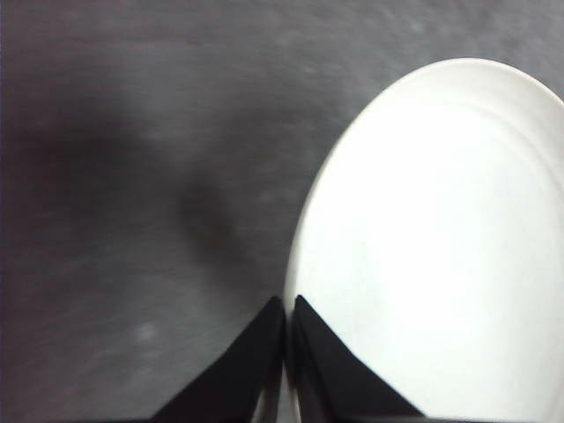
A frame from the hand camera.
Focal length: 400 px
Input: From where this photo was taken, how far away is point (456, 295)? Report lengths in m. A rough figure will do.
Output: 0.16 m.
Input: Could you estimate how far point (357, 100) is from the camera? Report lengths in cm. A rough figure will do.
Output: 39 cm.
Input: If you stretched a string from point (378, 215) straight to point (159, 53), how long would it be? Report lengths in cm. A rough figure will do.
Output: 25 cm.
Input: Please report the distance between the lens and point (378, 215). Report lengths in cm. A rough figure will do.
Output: 14 cm.
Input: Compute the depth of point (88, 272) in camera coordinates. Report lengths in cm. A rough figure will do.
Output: 25 cm.
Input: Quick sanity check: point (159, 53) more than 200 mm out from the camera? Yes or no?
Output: Yes.
